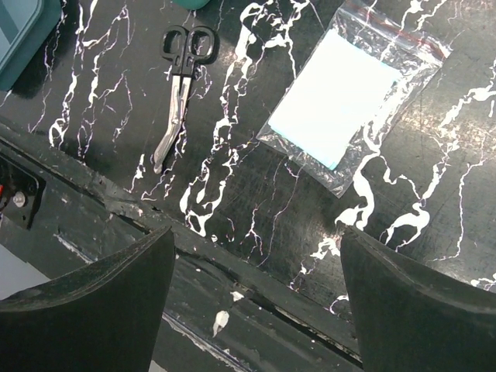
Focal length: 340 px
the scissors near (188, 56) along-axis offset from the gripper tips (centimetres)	22.0
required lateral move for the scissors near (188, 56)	left
